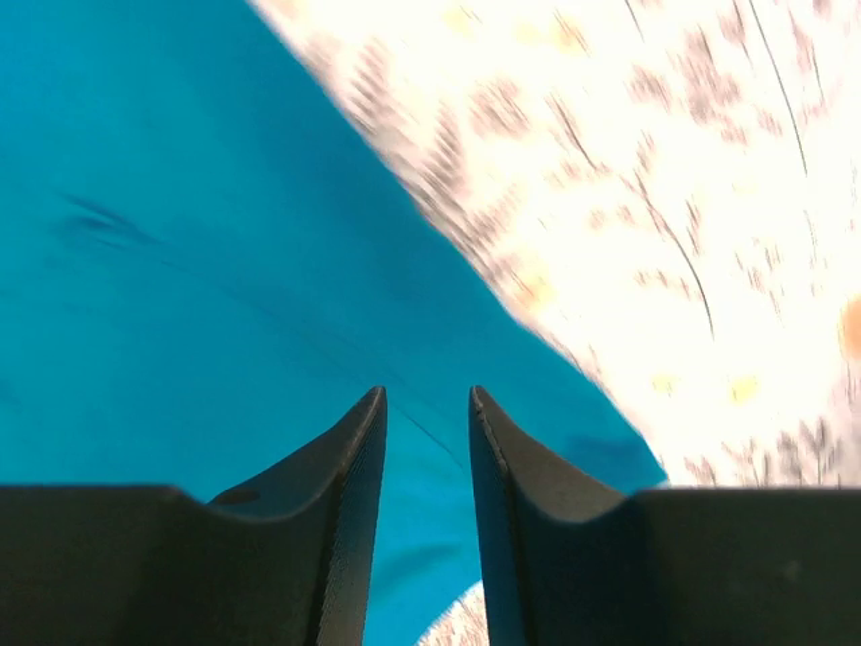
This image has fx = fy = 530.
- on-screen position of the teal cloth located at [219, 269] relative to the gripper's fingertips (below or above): above
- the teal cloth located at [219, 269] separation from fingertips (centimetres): 10.6
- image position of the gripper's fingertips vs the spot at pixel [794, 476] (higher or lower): higher
